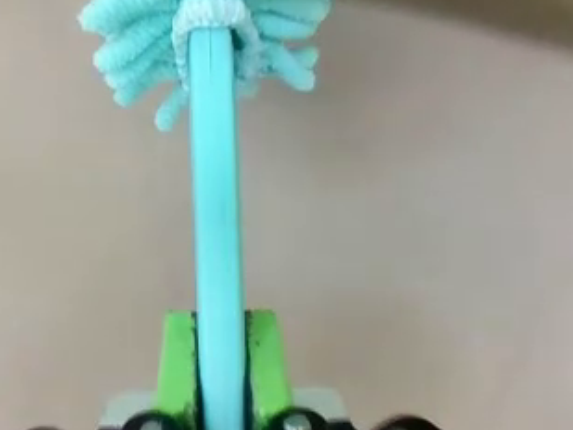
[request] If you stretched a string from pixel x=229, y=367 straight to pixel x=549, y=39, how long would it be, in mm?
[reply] 385 millimeters
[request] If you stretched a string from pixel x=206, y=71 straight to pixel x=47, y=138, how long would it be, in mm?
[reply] 370 millimeters
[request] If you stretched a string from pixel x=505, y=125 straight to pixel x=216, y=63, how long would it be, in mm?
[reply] 338 millimeters
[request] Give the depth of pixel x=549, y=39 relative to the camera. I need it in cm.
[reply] 42.5 centimeters
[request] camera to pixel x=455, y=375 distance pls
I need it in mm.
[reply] 429 millimeters
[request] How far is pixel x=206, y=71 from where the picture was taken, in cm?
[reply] 13.1 centimeters
